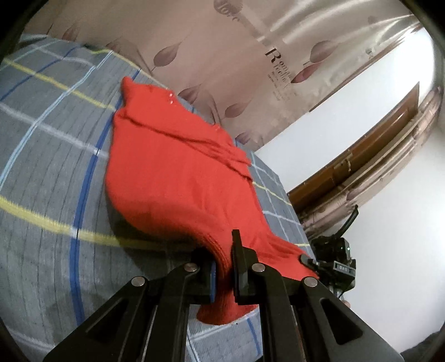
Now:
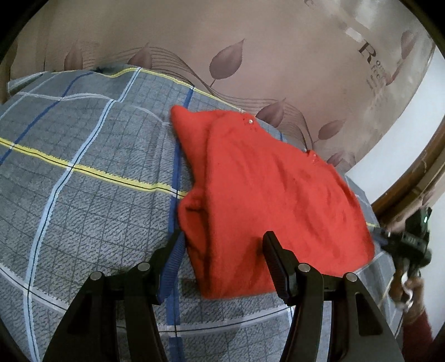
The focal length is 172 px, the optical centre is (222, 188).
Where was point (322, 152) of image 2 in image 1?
[231, 129]
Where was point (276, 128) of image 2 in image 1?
[191, 104]
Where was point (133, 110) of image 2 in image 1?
[103, 75]
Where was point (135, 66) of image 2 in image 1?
[110, 49]
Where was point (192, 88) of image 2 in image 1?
[139, 70]
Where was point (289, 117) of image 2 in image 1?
[202, 97]
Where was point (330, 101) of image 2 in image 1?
[235, 88]
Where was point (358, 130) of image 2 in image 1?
[263, 114]
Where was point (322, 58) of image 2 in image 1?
[232, 58]
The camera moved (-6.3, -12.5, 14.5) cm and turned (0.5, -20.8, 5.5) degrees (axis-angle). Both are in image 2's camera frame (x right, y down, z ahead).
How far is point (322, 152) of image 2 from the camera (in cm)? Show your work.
Same point in image 1: (231, 129)
Lens distortion: too large to triangulate
Depth ~ 41.8 cm
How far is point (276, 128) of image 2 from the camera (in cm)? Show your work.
Same point in image 1: (191, 104)
Lens distortion: too large to triangulate
Depth ~ 36.4 cm
